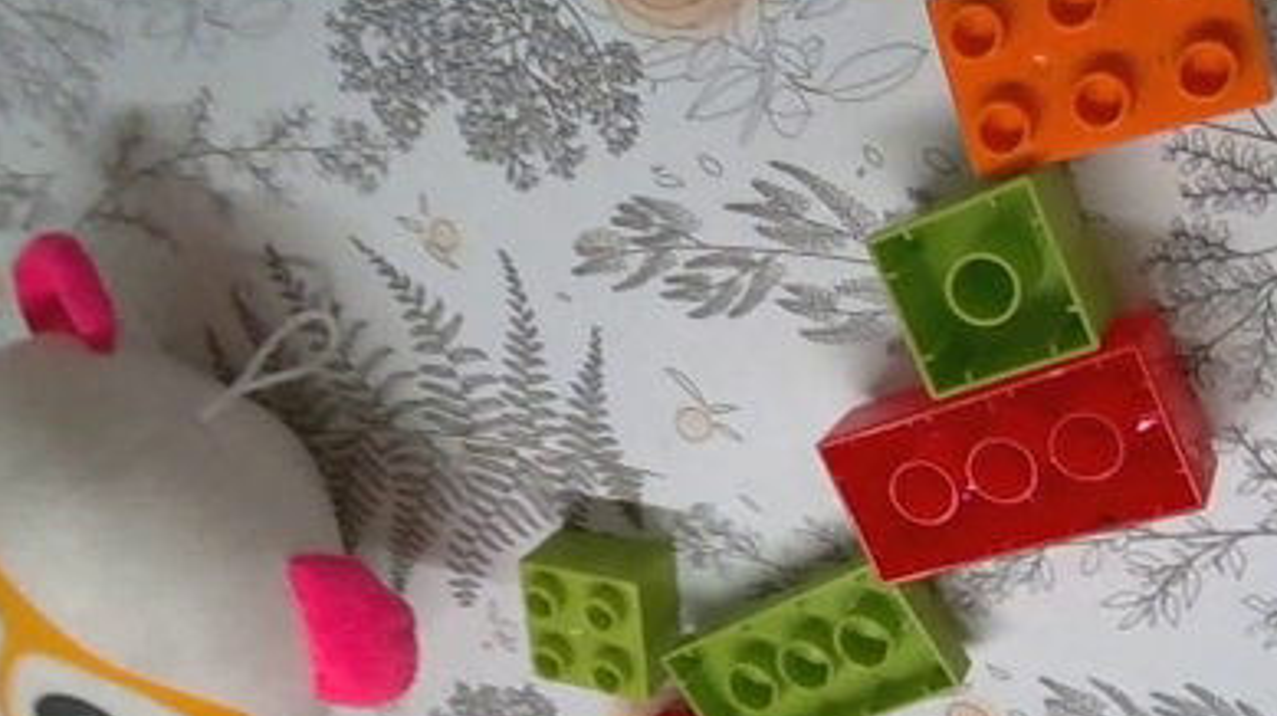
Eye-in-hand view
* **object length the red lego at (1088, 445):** 7 cm
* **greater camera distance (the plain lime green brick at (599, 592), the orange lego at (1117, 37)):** the plain lime green brick
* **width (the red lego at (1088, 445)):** 3 cm
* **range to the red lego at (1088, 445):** 22 cm
